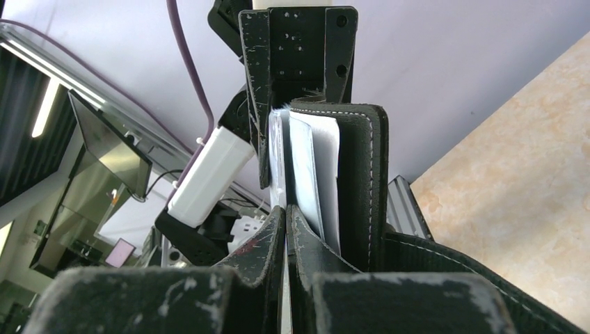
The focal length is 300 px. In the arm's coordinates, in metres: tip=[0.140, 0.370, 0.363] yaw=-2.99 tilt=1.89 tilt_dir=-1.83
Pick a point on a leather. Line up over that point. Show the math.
Leather: pixel (361, 118)
Where the gripper would land: below the picture
Error right in the picture ≈ 0.056 m
Error up in the picture ≈ -0.028 m (as if seen from straight overhead; perspective puts the point's pixel above the landing spot)
Picture right, in the arm's axes = (cos(yaw), sin(yaw)) = (cos(-2.99), sin(-2.99)) = (-0.989, -0.151)
Picture up, in the arm's axes = (-sin(yaw), cos(yaw)) = (0.151, -0.989)
Move = error right * picture right + error up * picture up = 0.056 * (-0.989, -0.151) + (-0.028) * (0.151, -0.989) = (-0.060, 0.019) m
Goal = tip + move = (0.140, 0.370) + (-0.060, 0.019) = (0.080, 0.389) m
Distance to move = sqrt((-0.060)^2 + 0.019^2) = 0.063 m
Already lined up (within 0.02 m)? 0.063 >= 0.02, so no
